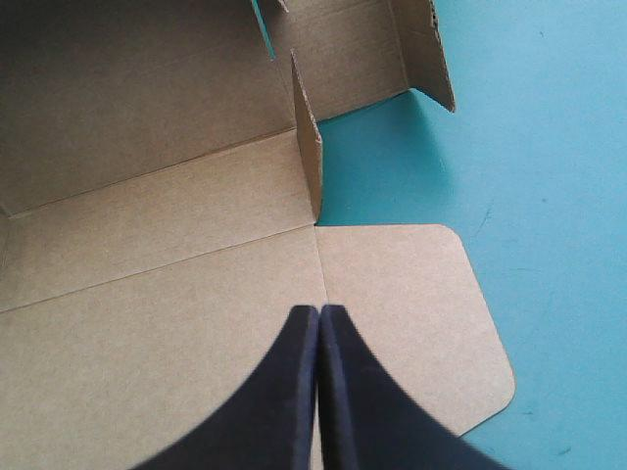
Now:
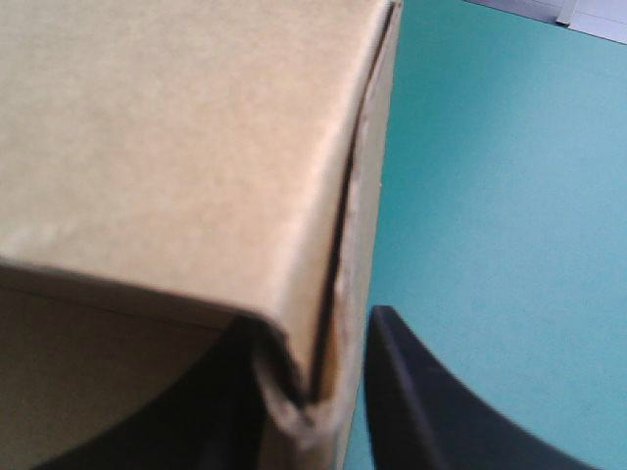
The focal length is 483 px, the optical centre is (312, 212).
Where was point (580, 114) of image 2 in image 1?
out of view
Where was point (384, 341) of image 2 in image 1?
on the gripper
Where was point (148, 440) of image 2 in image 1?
on the gripper
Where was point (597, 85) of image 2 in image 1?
out of view
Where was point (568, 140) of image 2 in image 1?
out of view
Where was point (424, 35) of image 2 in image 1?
out of view
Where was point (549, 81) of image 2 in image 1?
out of view
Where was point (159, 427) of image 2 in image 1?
on the gripper
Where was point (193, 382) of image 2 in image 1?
on the gripper
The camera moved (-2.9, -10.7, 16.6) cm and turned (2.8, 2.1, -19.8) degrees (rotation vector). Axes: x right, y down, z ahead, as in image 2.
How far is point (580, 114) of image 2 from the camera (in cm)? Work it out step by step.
Same point in image 1: out of view, so can't triangulate
Depth by eye ≈ 34.8 cm
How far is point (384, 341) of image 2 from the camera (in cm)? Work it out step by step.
Same point in image 1: it moves with the camera, so can't triangulate
Depth by eye ≈ 9.8 cm
